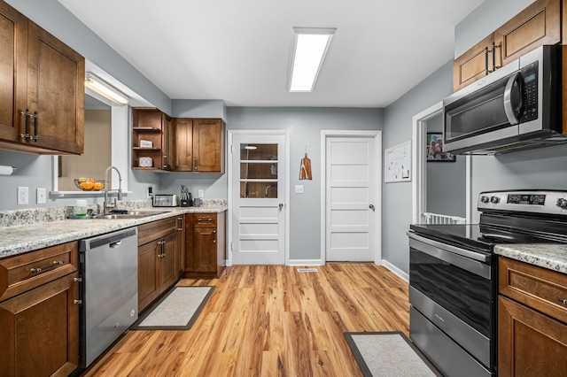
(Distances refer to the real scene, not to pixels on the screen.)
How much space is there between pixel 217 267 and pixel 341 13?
313cm

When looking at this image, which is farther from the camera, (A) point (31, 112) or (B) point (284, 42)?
(B) point (284, 42)

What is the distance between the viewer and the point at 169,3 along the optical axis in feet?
6.56

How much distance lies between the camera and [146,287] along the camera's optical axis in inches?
105

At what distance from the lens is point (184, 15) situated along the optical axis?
2127 millimetres

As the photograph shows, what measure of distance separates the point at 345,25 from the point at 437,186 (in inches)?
96.7

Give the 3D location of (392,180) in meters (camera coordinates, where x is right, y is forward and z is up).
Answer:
(1.54, 4.11, 0.11)

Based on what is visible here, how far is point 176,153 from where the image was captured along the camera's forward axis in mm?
4164

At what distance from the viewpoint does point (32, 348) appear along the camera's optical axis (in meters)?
1.38

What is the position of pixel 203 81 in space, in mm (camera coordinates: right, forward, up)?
(-959, 3459, 1277)

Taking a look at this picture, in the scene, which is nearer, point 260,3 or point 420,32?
point 260,3

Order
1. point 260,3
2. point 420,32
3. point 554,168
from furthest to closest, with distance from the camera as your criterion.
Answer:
1. point 420,32
2. point 260,3
3. point 554,168

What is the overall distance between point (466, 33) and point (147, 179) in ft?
12.7

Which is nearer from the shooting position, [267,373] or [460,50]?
[267,373]

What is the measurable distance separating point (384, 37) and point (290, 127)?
220cm

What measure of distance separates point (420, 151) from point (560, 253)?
7.83 feet

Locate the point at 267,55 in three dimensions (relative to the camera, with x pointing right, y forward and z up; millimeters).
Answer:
(-156, 2748, 1267)

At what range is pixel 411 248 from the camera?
2133 millimetres

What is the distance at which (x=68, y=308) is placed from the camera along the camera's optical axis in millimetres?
1633

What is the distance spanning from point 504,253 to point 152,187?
159 inches

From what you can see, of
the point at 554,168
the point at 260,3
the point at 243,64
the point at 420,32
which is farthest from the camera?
the point at 243,64

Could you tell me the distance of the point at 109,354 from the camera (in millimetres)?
2037

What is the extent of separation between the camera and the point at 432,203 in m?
3.74
